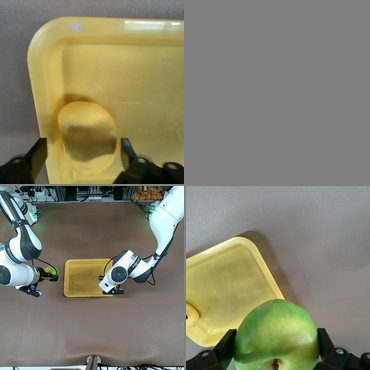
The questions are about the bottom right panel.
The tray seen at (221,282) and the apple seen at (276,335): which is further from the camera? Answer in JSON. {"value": "tray"}
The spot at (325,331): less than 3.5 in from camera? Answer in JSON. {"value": false}
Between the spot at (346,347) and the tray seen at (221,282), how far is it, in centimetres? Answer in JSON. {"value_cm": 41.4}
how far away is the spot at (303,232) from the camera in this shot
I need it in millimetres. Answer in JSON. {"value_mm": 286}
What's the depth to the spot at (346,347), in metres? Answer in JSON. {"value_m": 0.444}
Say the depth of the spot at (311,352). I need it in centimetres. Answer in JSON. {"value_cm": 12.2}
